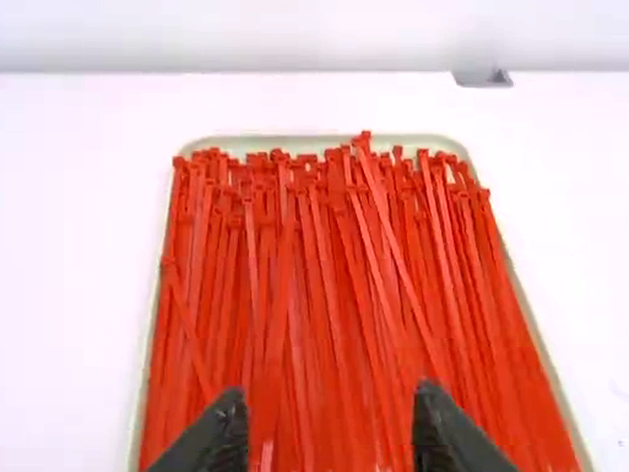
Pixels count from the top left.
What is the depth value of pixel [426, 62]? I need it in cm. 55.6 centimetres
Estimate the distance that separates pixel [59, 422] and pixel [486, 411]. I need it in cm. 25.7 centimetres
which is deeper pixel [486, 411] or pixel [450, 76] pixel [450, 76]
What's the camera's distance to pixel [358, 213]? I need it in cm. 38.3 centimetres
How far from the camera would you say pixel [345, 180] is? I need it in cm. 41.4 centimetres
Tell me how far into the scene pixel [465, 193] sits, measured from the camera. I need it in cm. 40.6 centimetres
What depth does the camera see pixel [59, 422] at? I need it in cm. 28.5 centimetres
